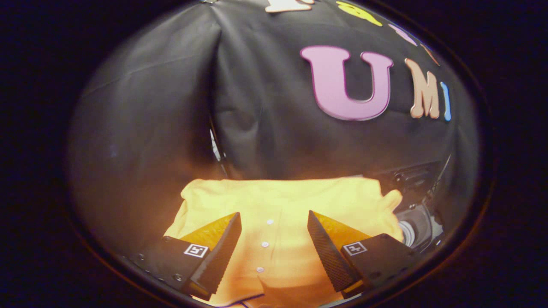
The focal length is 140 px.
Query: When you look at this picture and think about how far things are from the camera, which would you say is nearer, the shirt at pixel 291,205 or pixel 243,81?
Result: The shirt at pixel 291,205.
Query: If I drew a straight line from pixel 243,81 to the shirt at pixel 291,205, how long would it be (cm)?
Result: 42.3 centimetres.
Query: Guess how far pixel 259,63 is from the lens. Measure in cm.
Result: 33.9 centimetres.
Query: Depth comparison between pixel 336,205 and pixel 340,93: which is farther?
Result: Pixel 340,93.
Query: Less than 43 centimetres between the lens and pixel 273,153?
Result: No.
